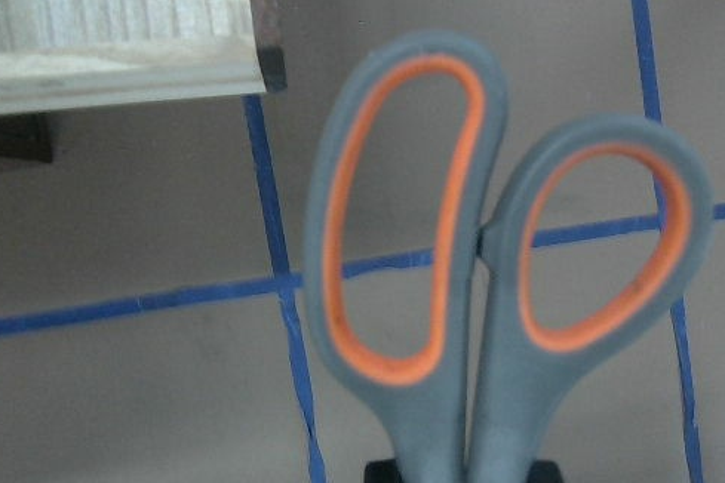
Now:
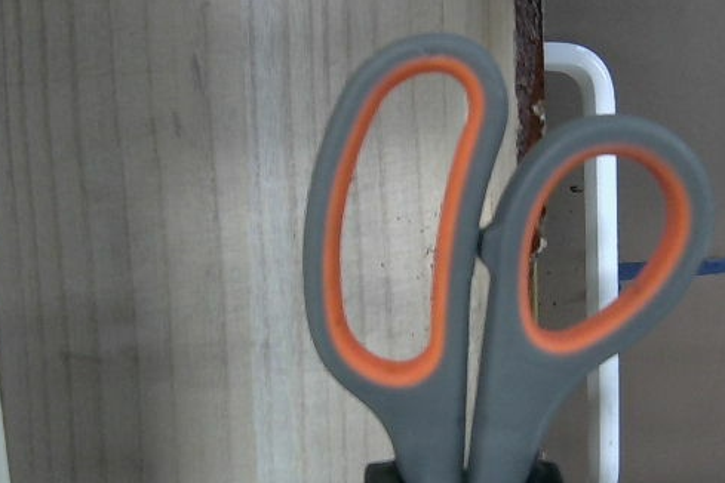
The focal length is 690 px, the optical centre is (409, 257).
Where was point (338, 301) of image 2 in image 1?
moved
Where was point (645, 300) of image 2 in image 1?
moved
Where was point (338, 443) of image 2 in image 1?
out of view
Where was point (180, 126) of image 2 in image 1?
out of view
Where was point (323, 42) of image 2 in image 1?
out of view
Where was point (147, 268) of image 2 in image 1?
out of view
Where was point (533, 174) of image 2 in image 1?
moved
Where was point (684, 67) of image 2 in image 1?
out of view
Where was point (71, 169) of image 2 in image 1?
out of view
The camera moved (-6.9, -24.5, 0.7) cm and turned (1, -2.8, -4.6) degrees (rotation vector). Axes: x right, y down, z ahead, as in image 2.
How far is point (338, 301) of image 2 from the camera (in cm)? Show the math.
Match in image 1: it moved, so can't triangulate
Depth by eye: about 14.2 cm
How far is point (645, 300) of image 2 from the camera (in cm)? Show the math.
Match in image 1: it moved, so can't triangulate
Depth by eye: about 14.0 cm
